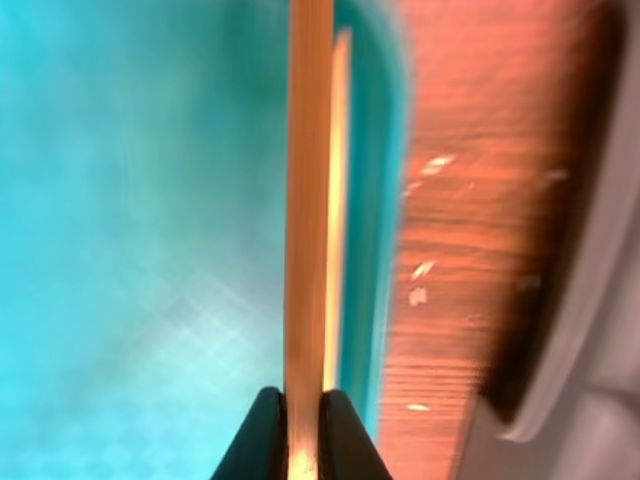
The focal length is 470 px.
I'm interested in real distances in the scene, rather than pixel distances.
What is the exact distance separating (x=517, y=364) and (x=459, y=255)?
0.060 m

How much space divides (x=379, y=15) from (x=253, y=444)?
0.117m

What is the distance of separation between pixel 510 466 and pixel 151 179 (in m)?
0.191

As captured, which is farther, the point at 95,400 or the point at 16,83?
the point at 95,400

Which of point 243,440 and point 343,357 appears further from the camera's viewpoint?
point 343,357

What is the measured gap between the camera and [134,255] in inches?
6.22

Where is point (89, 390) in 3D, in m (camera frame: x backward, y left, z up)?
(-0.180, 0.090, -0.059)

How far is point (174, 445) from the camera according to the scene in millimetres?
195

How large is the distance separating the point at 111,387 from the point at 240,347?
2.14 inches

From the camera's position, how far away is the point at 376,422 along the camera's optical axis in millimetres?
200

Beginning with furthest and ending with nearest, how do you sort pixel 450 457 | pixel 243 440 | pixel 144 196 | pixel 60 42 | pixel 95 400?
pixel 450 457 → pixel 95 400 → pixel 144 196 → pixel 60 42 → pixel 243 440

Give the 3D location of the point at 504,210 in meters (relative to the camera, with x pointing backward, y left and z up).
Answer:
(-0.167, -0.064, 0.010)

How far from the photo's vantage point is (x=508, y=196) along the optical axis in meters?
0.165

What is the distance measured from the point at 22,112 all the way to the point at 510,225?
6.41 inches

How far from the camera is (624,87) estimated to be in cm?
14.6

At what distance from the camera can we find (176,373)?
180 millimetres

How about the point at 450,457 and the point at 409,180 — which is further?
the point at 450,457

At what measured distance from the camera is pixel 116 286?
0.532 feet

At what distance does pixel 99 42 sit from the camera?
0.429 feet

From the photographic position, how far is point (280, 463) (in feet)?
0.220

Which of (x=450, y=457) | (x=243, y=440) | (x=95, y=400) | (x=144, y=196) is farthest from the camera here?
(x=450, y=457)

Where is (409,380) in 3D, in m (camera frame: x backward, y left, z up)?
(-0.194, -0.037, -0.058)

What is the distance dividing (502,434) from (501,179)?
0.367 feet
